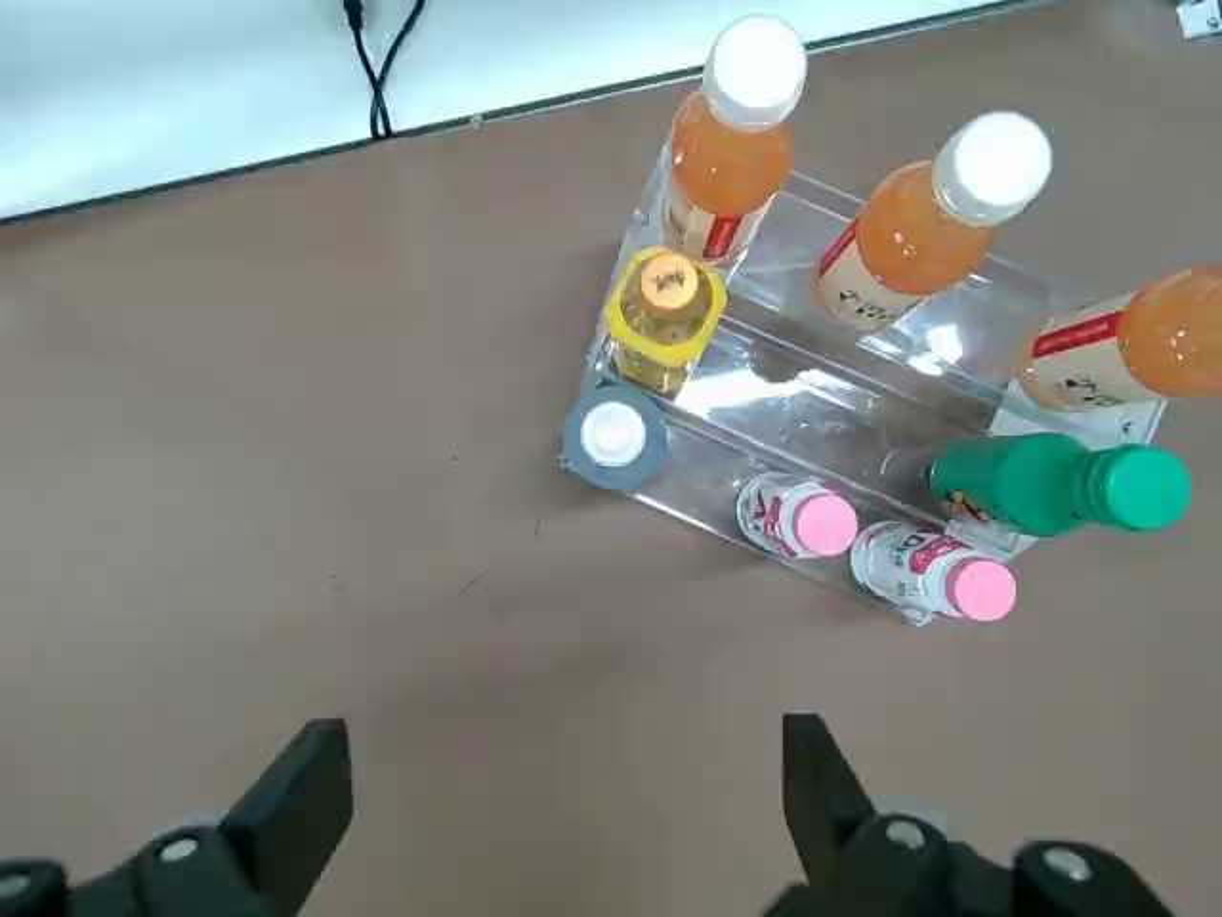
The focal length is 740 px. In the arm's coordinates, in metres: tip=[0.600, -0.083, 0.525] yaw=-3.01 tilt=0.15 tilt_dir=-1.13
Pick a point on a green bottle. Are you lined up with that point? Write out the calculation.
Green bottle: at (1037, 482)
Where the gripper would land: (633, 539)
Error right in the picture ≈ 0.247 m
Error up in the picture ≈ 0.049 m
Picture right, in the arm's axes = (cos(yaw), sin(yaw)) = (cos(-3.01), sin(-3.01)) = (-0.991, -0.131)
Picture up, in the arm's axes = (-sin(yaw), cos(yaw)) = (0.131, -0.991)
Move = error right · picture right + error up · picture up = 0.247 · (-0.991, -0.131) + 0.049 · (0.131, -0.991) = (-0.238, -0.081) m
Goal = tip + move = (0.600, -0.083) + (-0.238, -0.081) = (0.362, -0.164) m
Length of the move = √((-0.238)² + (-0.081)²) = 0.251 m
Lined up (within 0.02 m)? 0.251 ≥ 0.02, so no
